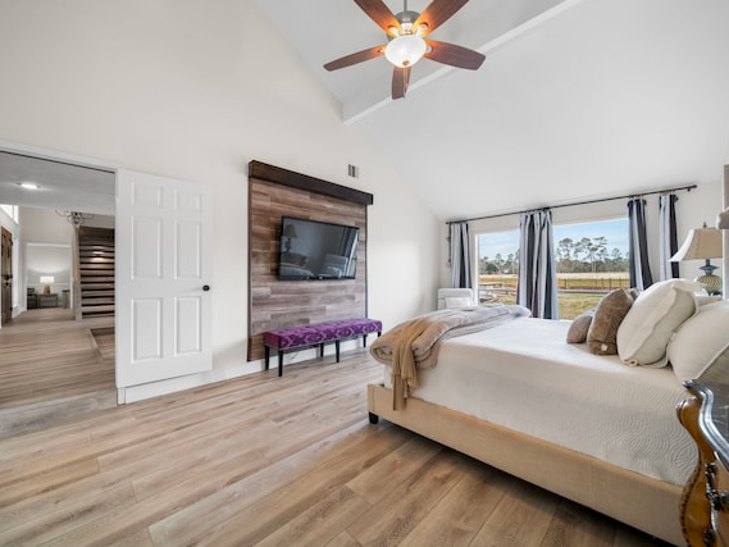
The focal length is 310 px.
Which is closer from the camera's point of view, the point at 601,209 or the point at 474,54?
the point at 474,54

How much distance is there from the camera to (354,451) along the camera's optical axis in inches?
75.0

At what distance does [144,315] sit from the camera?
269 centimetres

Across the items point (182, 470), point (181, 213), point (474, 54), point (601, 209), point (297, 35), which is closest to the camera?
point (182, 470)

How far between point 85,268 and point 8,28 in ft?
18.3

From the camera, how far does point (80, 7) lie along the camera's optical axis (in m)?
2.47

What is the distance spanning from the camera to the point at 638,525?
4.12ft

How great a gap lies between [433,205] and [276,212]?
334 centimetres

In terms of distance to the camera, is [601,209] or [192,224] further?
[601,209]

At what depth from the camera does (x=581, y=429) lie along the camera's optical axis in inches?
55.3

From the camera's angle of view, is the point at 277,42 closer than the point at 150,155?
No

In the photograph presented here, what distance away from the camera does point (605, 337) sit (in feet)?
5.52

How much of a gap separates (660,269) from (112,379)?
6457mm

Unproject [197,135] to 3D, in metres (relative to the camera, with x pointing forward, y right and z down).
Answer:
(3.09, -1.66, -1.38)

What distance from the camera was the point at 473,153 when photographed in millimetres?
4492

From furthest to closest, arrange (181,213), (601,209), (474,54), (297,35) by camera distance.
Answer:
1. (601,209)
2. (297,35)
3. (181,213)
4. (474,54)

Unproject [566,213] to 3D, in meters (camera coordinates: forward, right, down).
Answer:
(4.95, 3.19, -0.95)

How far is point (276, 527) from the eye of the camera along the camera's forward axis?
1352 millimetres

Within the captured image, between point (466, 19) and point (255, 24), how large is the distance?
7.70 ft

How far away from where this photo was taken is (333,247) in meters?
4.19

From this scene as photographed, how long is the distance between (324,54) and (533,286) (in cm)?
455

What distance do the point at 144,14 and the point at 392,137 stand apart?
10.3 feet

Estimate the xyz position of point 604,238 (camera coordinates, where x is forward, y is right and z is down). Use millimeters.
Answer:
(4741, 3620, -523)
